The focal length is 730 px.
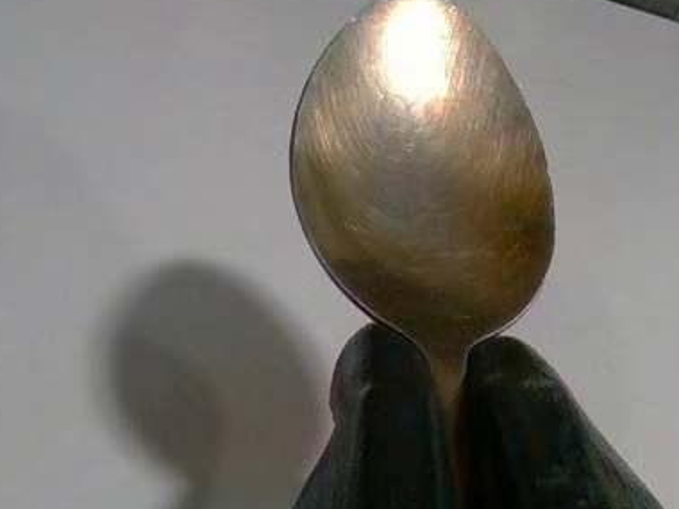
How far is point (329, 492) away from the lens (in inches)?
2.59

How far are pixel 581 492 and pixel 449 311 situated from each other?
1.89 inches

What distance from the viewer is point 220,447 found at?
0.125m

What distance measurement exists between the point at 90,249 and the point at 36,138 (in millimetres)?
45

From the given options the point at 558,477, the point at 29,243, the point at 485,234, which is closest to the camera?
the point at 558,477

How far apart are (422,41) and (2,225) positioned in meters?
0.097

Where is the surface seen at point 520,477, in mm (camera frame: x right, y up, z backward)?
(17, -21, -65)

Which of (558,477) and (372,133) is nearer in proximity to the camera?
(558,477)

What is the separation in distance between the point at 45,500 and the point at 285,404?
43 millimetres

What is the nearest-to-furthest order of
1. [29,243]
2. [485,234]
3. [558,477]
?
1. [558,477]
2. [485,234]
3. [29,243]

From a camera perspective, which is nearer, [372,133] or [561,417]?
[561,417]

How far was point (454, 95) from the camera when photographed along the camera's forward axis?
121mm

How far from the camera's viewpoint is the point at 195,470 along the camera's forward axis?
4.78 inches

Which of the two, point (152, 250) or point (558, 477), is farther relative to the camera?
point (152, 250)

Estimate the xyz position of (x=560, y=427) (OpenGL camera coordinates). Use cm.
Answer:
(2.2, -1.7, -6.9)

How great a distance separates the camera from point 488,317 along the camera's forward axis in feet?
0.355

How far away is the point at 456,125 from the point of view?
12.0 cm

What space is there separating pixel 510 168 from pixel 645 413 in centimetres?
7.4

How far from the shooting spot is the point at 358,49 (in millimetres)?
115

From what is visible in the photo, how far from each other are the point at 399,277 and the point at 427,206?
0.013 metres

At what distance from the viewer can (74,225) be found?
0.535ft

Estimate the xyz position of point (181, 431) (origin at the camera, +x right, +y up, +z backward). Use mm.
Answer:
(-28, -31, -127)

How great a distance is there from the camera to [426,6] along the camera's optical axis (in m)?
0.121
